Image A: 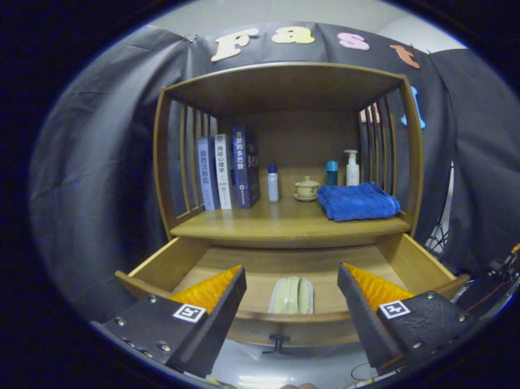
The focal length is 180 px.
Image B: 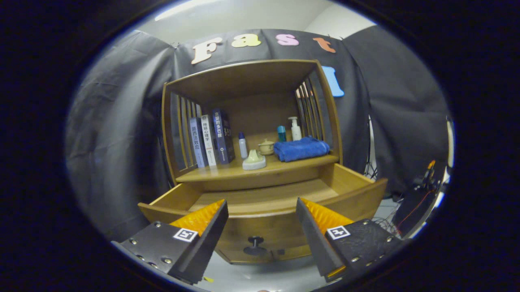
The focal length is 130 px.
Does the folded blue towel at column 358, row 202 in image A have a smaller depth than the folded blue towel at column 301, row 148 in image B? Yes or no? yes
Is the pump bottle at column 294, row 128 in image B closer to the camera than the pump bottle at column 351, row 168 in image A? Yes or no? no
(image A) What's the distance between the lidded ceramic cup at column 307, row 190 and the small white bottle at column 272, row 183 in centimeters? about 11.2 cm
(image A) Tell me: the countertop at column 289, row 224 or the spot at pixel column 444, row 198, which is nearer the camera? the countertop at column 289, row 224
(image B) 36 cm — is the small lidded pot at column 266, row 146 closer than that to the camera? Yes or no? no
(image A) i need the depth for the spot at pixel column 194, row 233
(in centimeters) about 35.0 cm
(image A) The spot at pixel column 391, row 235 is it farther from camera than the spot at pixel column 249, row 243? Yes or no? no
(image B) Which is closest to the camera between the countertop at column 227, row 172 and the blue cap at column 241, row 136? the countertop
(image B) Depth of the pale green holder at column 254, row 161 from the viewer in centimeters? about 39.6 cm
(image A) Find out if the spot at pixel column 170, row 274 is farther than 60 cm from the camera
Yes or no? no
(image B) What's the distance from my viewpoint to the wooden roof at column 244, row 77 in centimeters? about 41.7 cm
